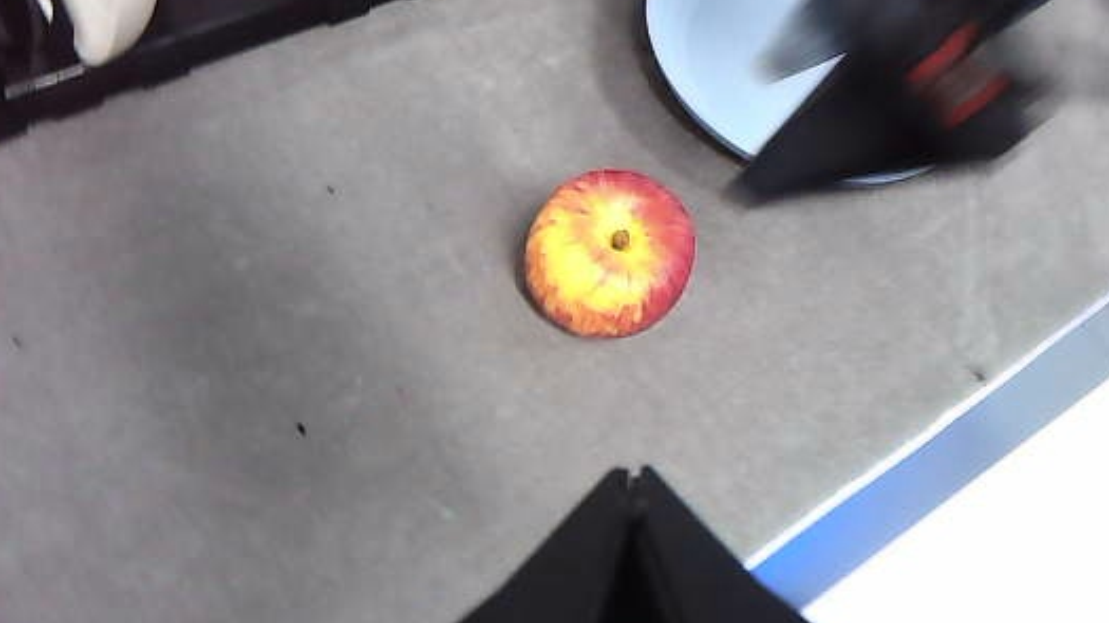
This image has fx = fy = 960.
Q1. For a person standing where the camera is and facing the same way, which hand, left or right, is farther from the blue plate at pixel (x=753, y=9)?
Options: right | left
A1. left

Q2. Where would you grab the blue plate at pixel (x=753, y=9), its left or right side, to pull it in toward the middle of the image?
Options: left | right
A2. left

